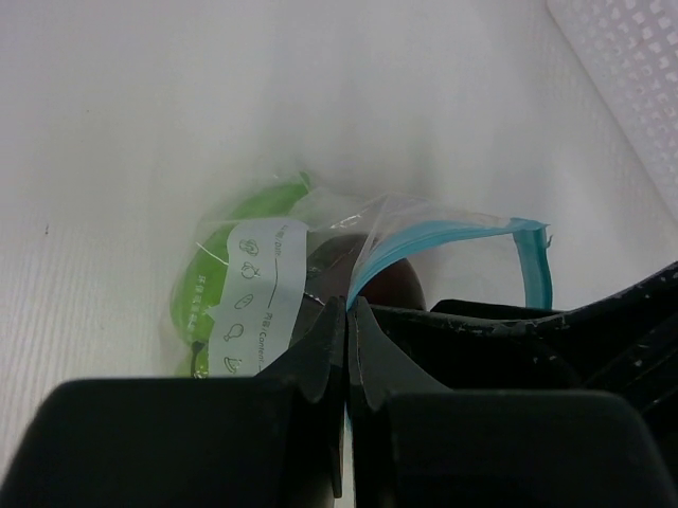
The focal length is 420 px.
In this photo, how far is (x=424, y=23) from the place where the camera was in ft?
0.987

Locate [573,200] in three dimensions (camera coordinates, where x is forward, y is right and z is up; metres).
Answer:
(0.319, 0.178, 0.042)

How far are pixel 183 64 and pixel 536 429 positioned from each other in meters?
0.297

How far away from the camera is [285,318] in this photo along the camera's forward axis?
0.179 metres

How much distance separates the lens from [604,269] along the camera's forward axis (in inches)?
12.70

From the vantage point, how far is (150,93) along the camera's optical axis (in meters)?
0.261

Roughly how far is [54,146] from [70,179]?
0.022 m

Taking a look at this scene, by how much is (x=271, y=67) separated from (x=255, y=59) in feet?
0.037

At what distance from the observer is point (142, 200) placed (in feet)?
0.846

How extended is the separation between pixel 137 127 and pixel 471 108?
0.232 meters

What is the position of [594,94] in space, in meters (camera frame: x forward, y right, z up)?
(0.327, 0.200, 0.128)

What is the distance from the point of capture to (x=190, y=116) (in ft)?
0.872

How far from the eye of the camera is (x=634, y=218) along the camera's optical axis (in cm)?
33.0

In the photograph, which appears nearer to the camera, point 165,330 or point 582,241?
point 165,330

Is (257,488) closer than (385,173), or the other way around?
(257,488)

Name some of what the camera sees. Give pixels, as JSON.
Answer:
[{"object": "blue zipper strip", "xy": [445, 231]}]

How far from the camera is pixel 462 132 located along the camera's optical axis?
11.94 inches

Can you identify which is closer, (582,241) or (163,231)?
(163,231)
